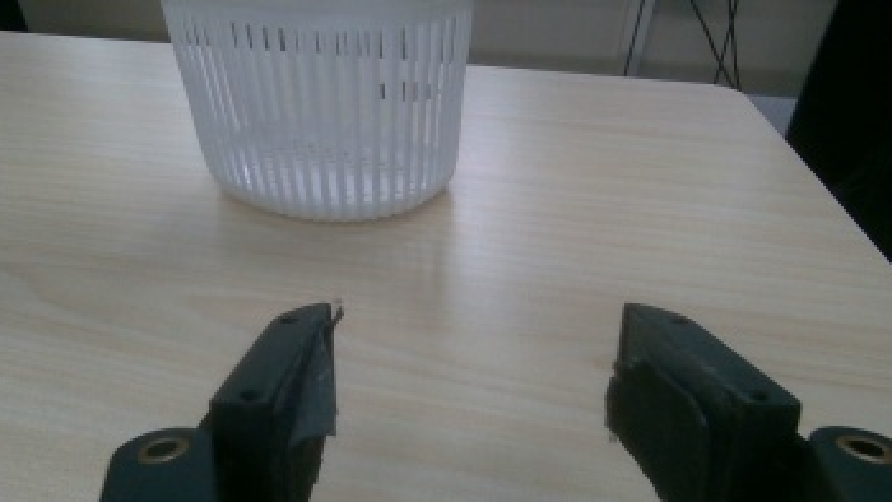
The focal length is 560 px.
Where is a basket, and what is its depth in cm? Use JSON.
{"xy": [322, 80], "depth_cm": 20.8}
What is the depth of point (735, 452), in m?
0.07
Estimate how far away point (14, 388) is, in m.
0.17
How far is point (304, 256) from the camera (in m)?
0.23
